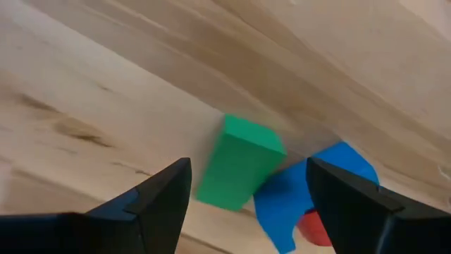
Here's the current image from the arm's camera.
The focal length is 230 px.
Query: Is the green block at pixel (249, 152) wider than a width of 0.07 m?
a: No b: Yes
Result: a
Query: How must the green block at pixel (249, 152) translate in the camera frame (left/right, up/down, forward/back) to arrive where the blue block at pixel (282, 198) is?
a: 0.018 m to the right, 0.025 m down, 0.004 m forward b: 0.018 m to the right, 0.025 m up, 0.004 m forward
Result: a
